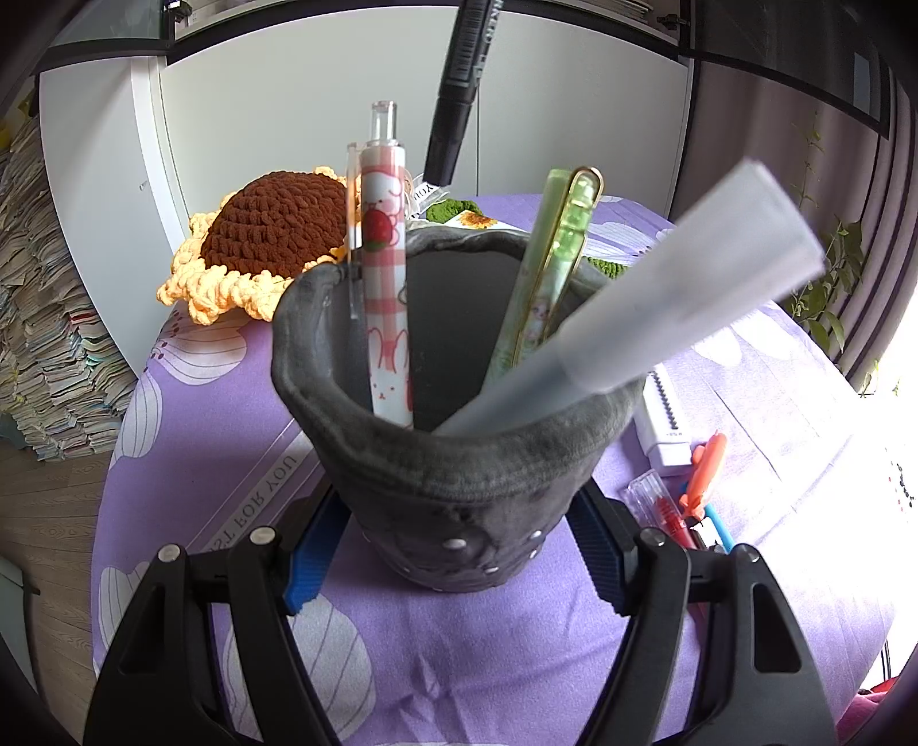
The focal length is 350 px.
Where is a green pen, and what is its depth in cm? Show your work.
Pixel: (551, 276)
Edge pixels: (518, 272), (566, 288)
Size in pixels = sqrt((566 - 518)^2 + (288 - 272)^2) = 51 px
Actual size: about 1.0 cm
Distance from the camera = focal length * actual size / size in pixels = 350 * 1.0 / 51 = 6.9 cm
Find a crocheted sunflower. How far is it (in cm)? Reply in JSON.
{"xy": [270, 230], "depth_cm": 19.0}
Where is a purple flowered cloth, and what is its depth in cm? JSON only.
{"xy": [190, 459], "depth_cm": 14.2}
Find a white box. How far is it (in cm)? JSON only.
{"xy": [663, 414], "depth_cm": 14.9}
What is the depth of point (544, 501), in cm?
5.3
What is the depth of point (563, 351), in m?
0.05
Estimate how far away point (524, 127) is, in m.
0.51
